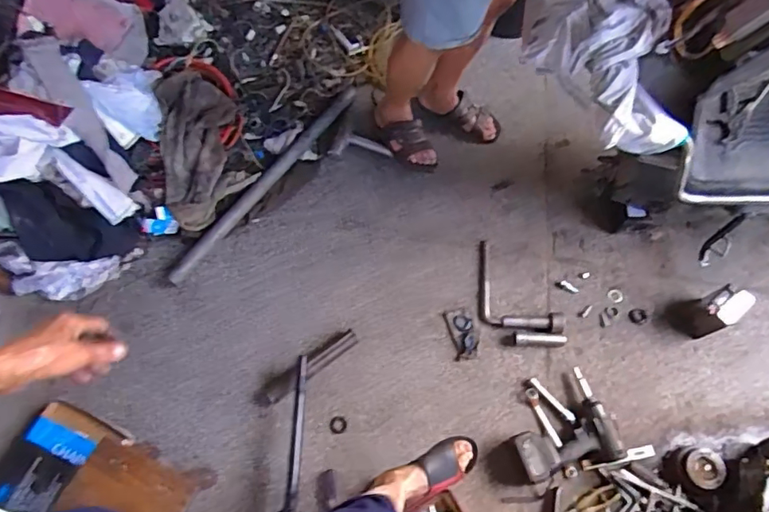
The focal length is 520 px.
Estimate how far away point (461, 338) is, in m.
1.346
